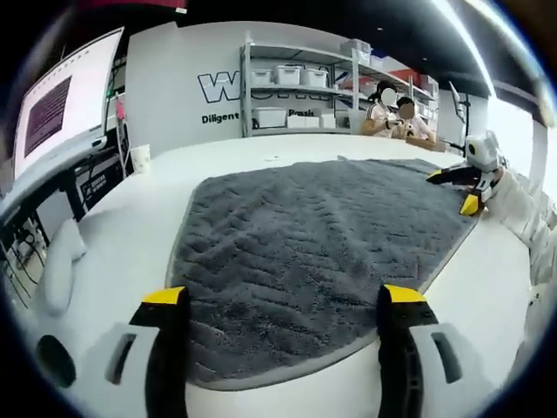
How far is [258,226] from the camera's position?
18.5 centimetres

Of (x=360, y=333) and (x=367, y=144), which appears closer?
(x=360, y=333)

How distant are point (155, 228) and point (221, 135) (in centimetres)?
256.4

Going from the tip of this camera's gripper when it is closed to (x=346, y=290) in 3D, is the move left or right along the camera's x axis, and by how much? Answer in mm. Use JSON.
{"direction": "right", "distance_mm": 48}

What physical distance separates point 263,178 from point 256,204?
9.4 centimetres

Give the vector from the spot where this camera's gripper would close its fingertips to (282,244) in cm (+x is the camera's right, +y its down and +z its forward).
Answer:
(0.3, -1.9, 3.8)

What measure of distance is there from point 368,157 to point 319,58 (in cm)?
259.1

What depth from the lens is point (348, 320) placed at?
0.309 ft

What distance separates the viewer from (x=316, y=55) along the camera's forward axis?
1864mm

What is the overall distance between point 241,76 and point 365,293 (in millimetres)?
2829

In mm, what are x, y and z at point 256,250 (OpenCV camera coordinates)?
(-22, 35, 153)

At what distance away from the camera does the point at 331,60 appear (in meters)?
2.046

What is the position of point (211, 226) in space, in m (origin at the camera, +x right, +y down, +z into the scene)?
(-0.076, 0.019, 0.185)

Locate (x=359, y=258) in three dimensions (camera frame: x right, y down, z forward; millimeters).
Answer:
(66, 42, 142)

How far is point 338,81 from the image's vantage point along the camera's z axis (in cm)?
253.6

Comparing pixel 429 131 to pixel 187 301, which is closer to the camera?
pixel 187 301

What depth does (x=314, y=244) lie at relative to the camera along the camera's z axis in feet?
0.528

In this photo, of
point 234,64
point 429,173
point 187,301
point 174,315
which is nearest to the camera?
point 174,315

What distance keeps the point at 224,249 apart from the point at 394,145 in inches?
40.96

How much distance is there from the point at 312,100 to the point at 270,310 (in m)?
3.134

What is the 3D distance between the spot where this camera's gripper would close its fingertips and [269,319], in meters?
0.032

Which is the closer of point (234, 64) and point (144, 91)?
point (144, 91)

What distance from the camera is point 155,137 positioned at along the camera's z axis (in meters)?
1.967

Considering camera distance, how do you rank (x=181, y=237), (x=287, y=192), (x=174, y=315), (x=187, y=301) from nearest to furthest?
(x=174, y=315)
(x=187, y=301)
(x=181, y=237)
(x=287, y=192)

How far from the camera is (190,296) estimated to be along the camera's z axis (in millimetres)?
108

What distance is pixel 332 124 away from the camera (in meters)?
2.501

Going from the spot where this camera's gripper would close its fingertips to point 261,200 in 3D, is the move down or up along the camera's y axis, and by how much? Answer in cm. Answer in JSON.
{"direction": "up", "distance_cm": 6.1}
